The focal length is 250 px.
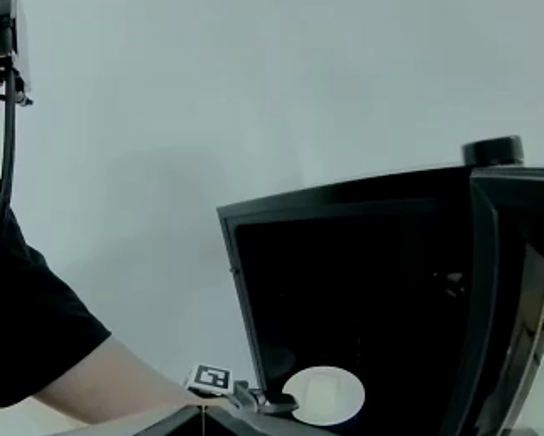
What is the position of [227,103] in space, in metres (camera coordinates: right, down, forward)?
(-0.133, -0.381, 0.845)

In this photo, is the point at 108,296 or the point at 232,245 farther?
the point at 108,296

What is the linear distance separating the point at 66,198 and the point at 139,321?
1.293ft

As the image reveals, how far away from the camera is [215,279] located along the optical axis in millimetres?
759

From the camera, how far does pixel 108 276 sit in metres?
0.566

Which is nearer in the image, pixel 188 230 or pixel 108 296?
pixel 108 296

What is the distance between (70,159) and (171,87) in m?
0.374

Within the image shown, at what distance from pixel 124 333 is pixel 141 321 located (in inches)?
2.36

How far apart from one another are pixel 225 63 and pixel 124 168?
20.50 inches

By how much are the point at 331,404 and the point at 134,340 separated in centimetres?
54.5

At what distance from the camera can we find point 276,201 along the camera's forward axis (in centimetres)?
32.9

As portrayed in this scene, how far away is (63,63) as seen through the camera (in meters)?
0.547

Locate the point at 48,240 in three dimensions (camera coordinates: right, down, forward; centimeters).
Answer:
(-54.5, 2.6, 48.0)

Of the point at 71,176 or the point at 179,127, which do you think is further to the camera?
the point at 179,127

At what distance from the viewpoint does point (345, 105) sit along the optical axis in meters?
0.746

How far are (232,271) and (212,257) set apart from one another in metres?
0.358

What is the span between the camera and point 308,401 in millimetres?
380

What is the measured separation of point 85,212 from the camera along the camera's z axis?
549 mm

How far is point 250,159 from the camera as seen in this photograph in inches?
34.59

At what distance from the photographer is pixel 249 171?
34.28 inches

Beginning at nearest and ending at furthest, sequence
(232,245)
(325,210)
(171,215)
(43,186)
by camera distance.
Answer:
(325,210), (232,245), (43,186), (171,215)

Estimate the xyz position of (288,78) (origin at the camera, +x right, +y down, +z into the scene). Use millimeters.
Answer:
(66, -451, 838)

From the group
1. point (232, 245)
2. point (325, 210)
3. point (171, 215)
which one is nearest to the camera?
point (325, 210)
